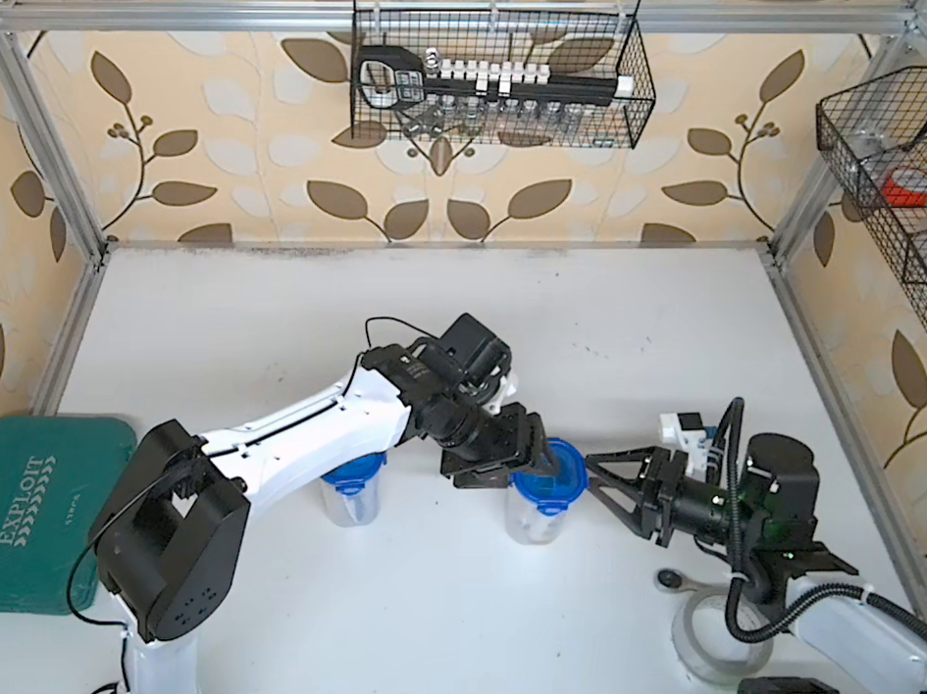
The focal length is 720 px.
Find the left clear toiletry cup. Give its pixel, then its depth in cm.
(349, 510), 87.6 cm
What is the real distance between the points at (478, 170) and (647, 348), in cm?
37.9
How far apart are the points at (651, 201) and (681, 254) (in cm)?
11.6
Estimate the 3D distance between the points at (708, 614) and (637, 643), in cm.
9.4
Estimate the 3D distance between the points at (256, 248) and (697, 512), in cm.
79.8
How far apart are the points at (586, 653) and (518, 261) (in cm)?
61.6
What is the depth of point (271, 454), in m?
0.516
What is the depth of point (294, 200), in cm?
118.9
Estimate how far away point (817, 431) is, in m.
1.022
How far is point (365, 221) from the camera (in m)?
1.227
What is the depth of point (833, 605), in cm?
58.1
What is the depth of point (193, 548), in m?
0.467
